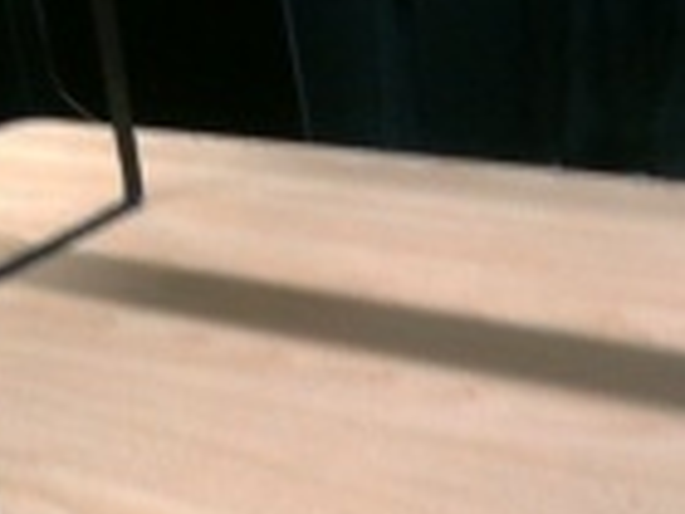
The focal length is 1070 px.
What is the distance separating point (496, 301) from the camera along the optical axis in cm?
45.7

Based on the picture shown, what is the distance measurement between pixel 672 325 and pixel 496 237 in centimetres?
12.4

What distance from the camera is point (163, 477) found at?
0.345 metres

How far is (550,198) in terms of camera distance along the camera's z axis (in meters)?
0.573

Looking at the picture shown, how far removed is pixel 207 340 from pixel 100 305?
0.217ft

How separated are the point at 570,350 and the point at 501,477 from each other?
93 mm

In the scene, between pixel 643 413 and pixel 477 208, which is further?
pixel 477 208

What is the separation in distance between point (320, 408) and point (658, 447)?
11.9 cm

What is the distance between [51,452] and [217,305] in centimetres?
12.2

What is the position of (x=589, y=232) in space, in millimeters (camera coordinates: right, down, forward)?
(123, -12, 523)

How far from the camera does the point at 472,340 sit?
0.422 metres

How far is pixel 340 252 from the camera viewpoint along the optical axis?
20.54 inches

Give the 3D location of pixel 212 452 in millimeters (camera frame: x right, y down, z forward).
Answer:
(-43, 66, 358)

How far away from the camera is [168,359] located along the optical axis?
42.5 cm

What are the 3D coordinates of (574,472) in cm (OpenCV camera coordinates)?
(7.5, 6.9, 33.2)

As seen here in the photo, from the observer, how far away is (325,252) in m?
0.523

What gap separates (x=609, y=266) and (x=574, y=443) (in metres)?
0.154

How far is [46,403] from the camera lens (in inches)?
15.66

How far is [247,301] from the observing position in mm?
475

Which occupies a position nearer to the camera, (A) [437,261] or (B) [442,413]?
(B) [442,413]
